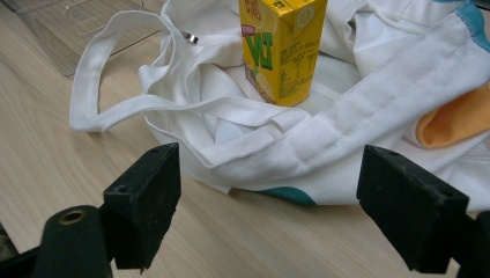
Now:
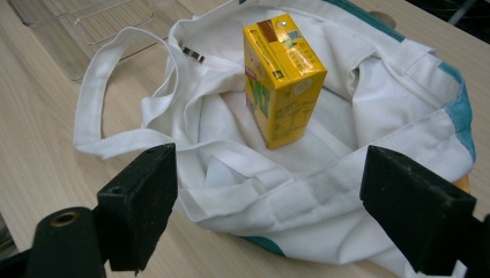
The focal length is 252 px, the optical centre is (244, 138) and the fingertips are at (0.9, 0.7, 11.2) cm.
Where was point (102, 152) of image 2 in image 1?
[101, 122]
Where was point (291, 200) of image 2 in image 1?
[312, 136]
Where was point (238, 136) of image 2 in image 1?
[243, 96]
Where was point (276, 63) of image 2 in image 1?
out of view
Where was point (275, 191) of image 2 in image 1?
[293, 131]
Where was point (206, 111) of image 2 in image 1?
[206, 84]
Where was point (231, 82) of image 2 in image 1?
[229, 53]
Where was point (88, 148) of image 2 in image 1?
[86, 124]
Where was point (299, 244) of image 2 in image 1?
[328, 187]
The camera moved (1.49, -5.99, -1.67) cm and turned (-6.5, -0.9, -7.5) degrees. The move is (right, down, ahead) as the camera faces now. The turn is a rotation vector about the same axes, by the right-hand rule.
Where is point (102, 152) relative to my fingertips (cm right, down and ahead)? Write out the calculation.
Same point in image 1: (101, 122)
Lens distortion: small
With the camera's turn undone = (101, 122) rotated by (6.5, 0.9, 7.5) degrees = (109, 75)
Parallax in y = 75 - 152 = -77 px
Pixels from centre = 75 - 138 = -63 px
Depth = (focal length * move down - pixels from centre * move ahead) / parallax = (252 * (-5.99) - (-63) * (-1.67)) / (-77) = (-1509.48 - 105.21) / (-77) = -1614.69 / (-77) = 21.0 cm
Right of the camera: about -12.0 cm
Down from the camera: about 1.1 cm
Offset = (right, down, depth) - fingertips = (-12.0, 1.1, 21.0) - (0.9, 0.7, 11.2) = (-12.9, 0.4, 9.8) cm
Would closing now pinch that exact spot? no
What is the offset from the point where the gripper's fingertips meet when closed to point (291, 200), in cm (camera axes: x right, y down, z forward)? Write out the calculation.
Same point in image 1: (312, 136)
Lens distortion: small
With the camera's turn undone = (312, 136) rotated by (6.5, 0.9, 7.5) degrees = (318, 117)
Parallax in y = 117 - 200 = -83 px
Pixels from centre = 117 - 138 = -21 px
Depth = (focal length * move down - pixels from centre * move ahead) / parallax = (252 * (-5.99) - (-21) * (-1.67)) / (-83) = (-1509.48 - 35.07) / (-83) = -1544.55 / (-83) = 18.6 cm
Right of the camera = (x - centre x) * depth / focal length = (291 - 244) * 18.6 / 252 = 3.5 cm
Down from the camera = (y - centre y) * depth / focal length = (200 - 138) * 18.6 / 252 = 4.6 cm
Offset = (right, down, depth) - fingertips = (3.5, 4.6, 18.6) - (0.9, 0.7, 11.2) = (2.6, 3.9, 7.4) cm
Would closing now pinch that exact spot? no
